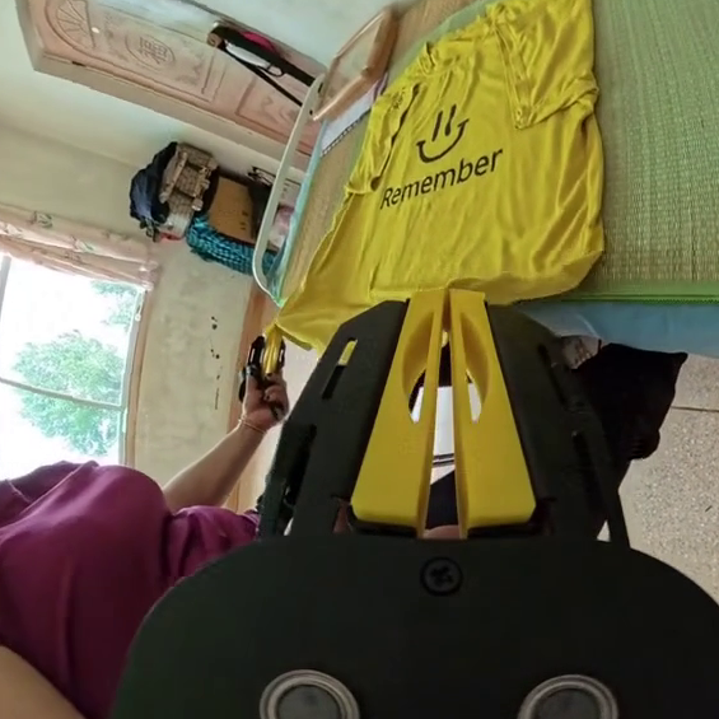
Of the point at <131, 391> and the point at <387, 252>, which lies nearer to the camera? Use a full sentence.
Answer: In the comparison between the point at <131, 391> and the point at <387, 252>, the closer to the camera is the point at <387, 252>.
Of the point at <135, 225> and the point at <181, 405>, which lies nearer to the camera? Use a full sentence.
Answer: In the comparison between the point at <135, 225> and the point at <181, 405>, the closer to the camera is the point at <135, 225>.
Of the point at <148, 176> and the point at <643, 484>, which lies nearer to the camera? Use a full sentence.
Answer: In the comparison between the point at <148, 176> and the point at <643, 484>, the closer to the camera is the point at <643, 484>.
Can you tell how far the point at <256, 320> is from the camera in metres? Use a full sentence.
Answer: The range from the camera to the point at <256, 320> is 3.84 m.
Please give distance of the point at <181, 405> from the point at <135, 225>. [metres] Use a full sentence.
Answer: The straight-line distance between the point at <181, 405> and the point at <135, 225> is 1.85 m.
